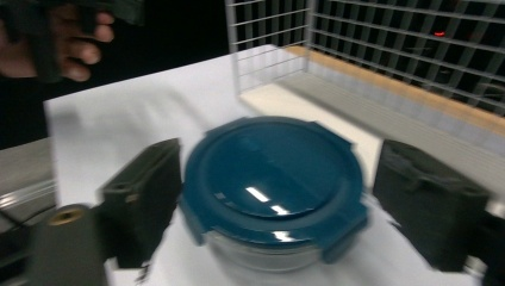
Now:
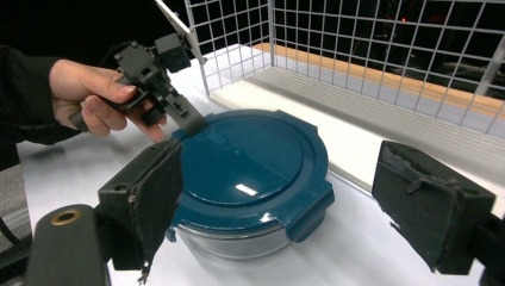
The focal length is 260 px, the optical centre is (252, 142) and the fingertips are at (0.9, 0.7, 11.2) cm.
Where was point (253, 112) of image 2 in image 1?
[287, 120]
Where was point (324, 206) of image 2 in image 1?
[358, 232]
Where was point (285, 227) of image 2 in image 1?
[320, 248]
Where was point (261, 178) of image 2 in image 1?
[293, 193]
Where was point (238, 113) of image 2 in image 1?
[272, 120]
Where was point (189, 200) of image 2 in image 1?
[218, 206]
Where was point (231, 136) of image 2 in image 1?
[264, 144]
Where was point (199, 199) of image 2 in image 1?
[228, 206]
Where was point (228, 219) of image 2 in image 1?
[257, 232]
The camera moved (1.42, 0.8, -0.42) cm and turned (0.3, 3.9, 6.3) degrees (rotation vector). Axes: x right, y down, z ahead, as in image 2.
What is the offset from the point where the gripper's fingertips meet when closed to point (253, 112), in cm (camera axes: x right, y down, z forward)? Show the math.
In image 1: (287, 120)
Lens distortion: small
Corrected for the turn = (287, 120) rotated by (-0.3, -3.9, -6.3) degrees = (267, 119)
Parallax in x = 267 - 253 = 14 px
Pixels from centre = 267 - 252 = 15 px
Depth = (focal length · move right - pixels from centre · move ahead) / parallax = (260 · 1.42 - 15 · (-0.42)) / 14 = (369.2 - (-6.3)) / 14 = 375.5 / 14 = 26.8 cm
Right of the camera = (x - centre x) · depth / focal length = (253 - 252) · 26.8 / 260 = 0.1 cm
Down from the camera = (y - centre y) · depth / focal length = (112 - 142) · 26.8 / 260 = -3.1 cm
From the fingertips = (right, down, depth) - fingertips = (0.1, -3.1, 26.8) - (0.9, 0.7, 11.2) = (-0.8, -3.8, 15.6) cm
Would the fingertips close on that exact spot? no
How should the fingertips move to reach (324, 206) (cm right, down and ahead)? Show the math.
In image 1: (358, 232)
Lens distortion: small
Corrected for the turn = (358, 232) rotated by (-0.3, -3.9, -6.3) degrees = (347, 220)
Parallax in x = 347 - 324 = 23 px
Pixels from centre = 347 - 252 = 95 px
Depth = (focal length · move right - pixels from centre · move ahead) / parallax = (260 · 1.42 - 95 · (-0.42)) / 23 = (369.2 - (-39.9)) / 23 = 409.1 / 23 = 17.8 cm
Right of the camera = (x - centre x) · depth / focal length = (324 - 252) · 17.8 / 260 = 4.9 cm
Down from the camera = (y - centre y) · depth / focal length = (206 - 142) · 17.8 / 260 = 4.4 cm
From the fingertips = (right, down, depth) - fingertips = (4.9, 4.4, 17.8) - (0.9, 0.7, 11.2) = (4.0, 3.7, 6.6) cm
Would the fingertips close on that exact spot? no
